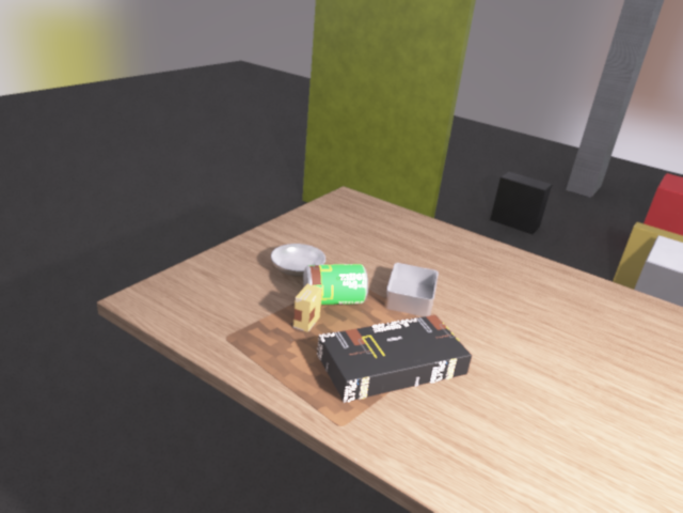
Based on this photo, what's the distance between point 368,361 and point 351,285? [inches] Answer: 7.7 in
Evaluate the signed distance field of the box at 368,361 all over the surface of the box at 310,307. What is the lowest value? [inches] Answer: 2.4 in
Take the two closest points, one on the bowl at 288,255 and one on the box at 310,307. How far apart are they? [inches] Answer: 4.1 in
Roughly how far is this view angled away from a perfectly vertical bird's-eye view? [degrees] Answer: 61 degrees
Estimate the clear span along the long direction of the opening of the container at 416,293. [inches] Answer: 4.3 in
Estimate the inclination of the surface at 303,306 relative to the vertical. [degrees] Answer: 1 degree
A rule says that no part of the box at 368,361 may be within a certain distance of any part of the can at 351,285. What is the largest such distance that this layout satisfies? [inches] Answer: 3.7 in
